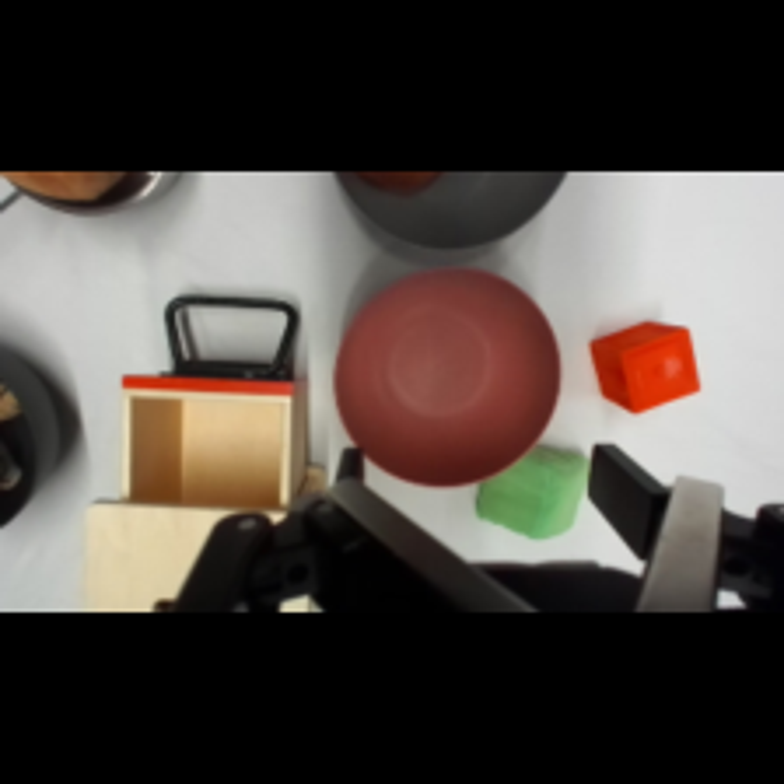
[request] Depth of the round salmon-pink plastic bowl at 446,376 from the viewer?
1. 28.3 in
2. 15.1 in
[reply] 2. 15.1 in
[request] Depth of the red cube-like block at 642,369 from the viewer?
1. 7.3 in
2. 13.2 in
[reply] 2. 13.2 in
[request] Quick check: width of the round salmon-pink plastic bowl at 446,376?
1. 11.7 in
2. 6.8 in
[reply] 2. 6.8 in
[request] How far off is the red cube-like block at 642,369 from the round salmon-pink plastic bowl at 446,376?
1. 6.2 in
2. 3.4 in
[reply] 1. 6.2 in
